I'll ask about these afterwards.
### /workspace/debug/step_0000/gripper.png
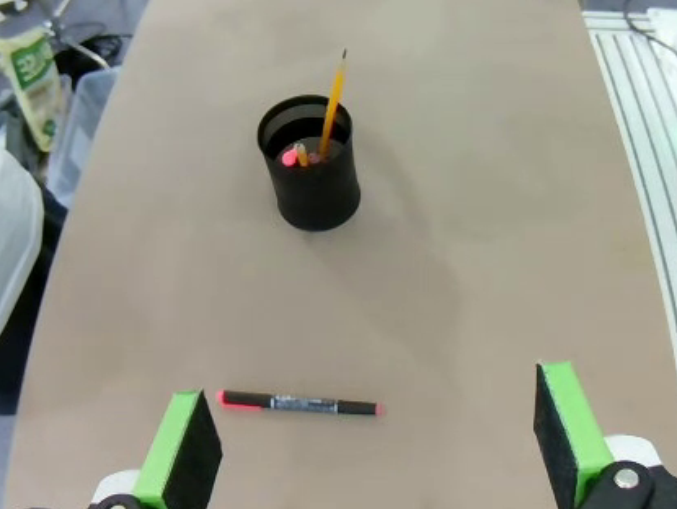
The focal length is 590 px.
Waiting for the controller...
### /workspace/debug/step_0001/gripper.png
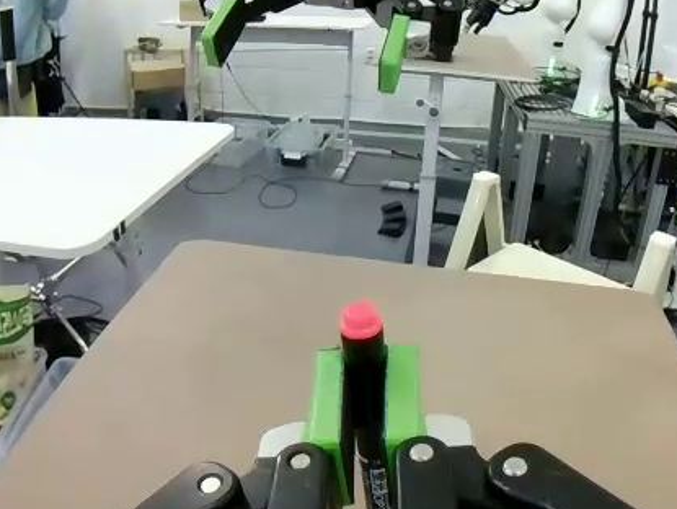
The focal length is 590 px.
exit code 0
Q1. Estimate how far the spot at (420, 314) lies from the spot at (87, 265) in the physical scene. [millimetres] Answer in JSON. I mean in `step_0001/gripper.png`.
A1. {"result_mm": 2200}

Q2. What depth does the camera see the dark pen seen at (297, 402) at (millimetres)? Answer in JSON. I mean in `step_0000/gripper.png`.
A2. {"result_mm": 475}

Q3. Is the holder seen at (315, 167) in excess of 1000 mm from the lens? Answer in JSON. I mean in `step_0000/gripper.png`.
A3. {"result": false}

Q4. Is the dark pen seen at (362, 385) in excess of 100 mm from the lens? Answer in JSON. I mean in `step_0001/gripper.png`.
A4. {"result": true}

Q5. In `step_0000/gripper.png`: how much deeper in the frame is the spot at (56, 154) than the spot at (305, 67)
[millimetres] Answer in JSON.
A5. {"result_mm": 1046}

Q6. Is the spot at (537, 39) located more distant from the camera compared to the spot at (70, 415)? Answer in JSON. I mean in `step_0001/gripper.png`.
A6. {"result": true}

